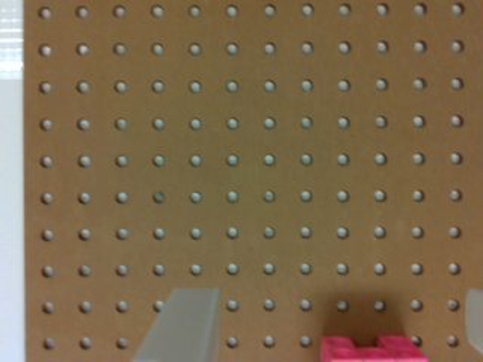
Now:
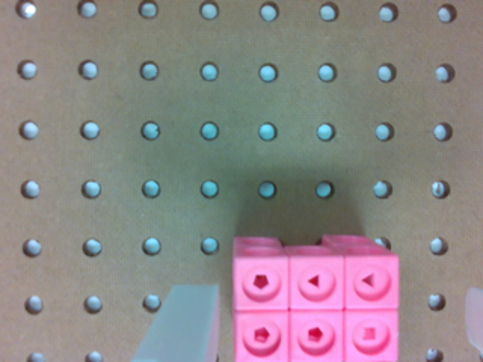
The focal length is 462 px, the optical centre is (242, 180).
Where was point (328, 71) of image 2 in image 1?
[380, 230]
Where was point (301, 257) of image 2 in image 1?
[371, 360]
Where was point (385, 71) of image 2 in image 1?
[417, 230]
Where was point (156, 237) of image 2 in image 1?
[271, 335]
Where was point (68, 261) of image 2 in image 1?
[217, 350]
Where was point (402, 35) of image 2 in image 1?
[427, 209]
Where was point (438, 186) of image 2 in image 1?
[452, 302]
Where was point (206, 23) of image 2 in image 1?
[303, 203]
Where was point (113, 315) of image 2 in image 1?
out of view
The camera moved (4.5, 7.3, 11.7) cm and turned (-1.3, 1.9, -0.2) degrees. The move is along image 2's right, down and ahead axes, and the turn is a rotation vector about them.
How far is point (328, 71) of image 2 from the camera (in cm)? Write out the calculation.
In image 1: (380, 230)
Lens distortion: small
Corrected for the turn = (380, 230) rotated by (1.3, -1.9, 0.2) degrees = (363, 219)
Disparity in y = 219 - 71 = 148 px
Pixels from centre = 219 - 180 = 39 px
Depth = (focal length * move down - pixels from centre * move ahead) / disparity = (462 * 7.3 - 39 * 11.7) / 148 = (3372.6 - 456.3) / 148 = 2916.3 / 148 = 19.7 cm
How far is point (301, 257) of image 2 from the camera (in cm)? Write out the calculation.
In image 1: (371, 360)
Lens distortion: small
Corrected for the turn = (371, 360) rotated by (1.3, -1.9, 0.2) degrees = (353, 347)
Disparity in y = 347 - 257 = 90 px
Pixels from centre = 347 - 180 = 167 px
Depth = (focal length * move down - pixels from centre * move ahead) / disparity = (462 * 7.3 - 167 * 11.7) / 90 = (3372.6 - 1953.9) / 90 = 1418.7 / 90 = 15.8 cm
